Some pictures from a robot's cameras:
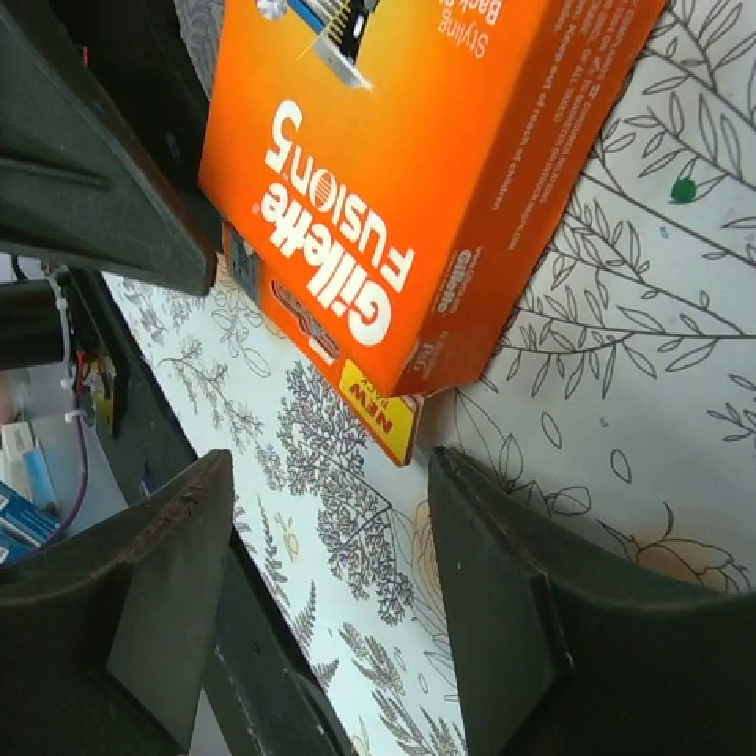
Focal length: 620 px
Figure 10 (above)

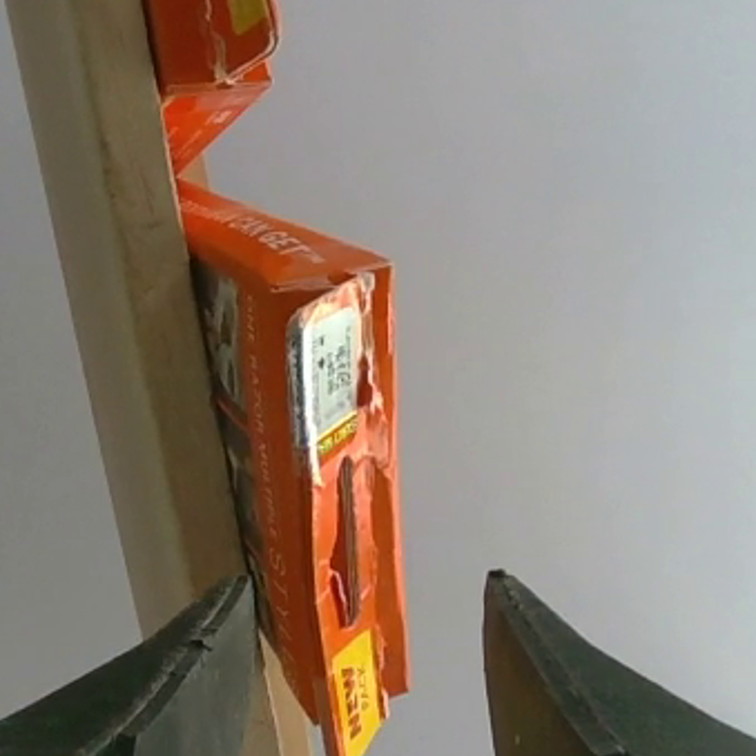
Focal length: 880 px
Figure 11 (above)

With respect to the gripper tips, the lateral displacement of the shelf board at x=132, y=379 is 55 mm to the left.
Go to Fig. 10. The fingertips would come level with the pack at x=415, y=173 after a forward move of 19 mm.
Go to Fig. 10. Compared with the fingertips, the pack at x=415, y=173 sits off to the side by 15 mm to the right.
